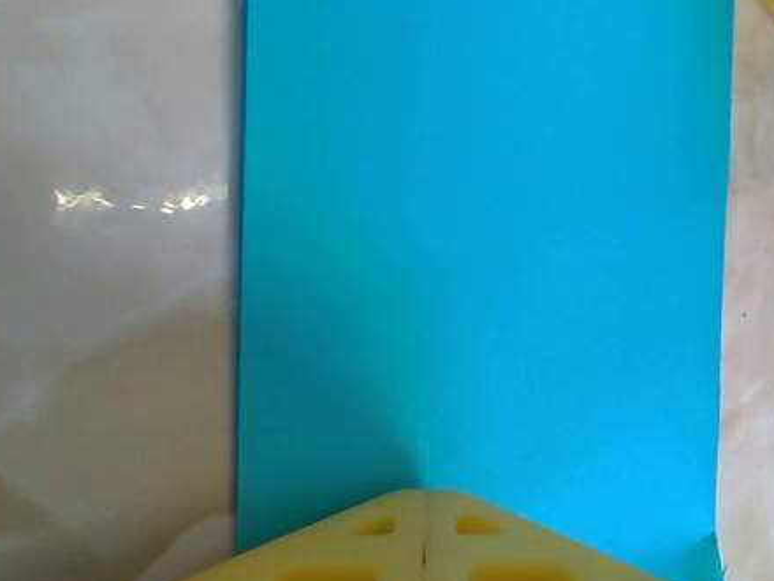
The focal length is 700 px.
**Side offset from my fingertips to the paper at (482,198)?**
Right 0.8 cm

**If we only count the gripper's forward direction, how far is the paper at (482,198) from the fingertips?**
Around 2.0 cm

**In the gripper's frame, what's the up/down move from the current aim to the paper at (482,198)?**
Up 4.0 cm

